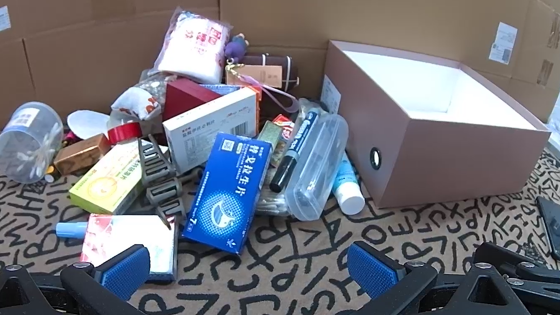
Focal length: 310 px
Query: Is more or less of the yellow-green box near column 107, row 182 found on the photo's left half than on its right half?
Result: more
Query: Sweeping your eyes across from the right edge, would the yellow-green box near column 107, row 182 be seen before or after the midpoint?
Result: after
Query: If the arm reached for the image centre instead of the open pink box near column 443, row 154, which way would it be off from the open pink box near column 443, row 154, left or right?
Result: left
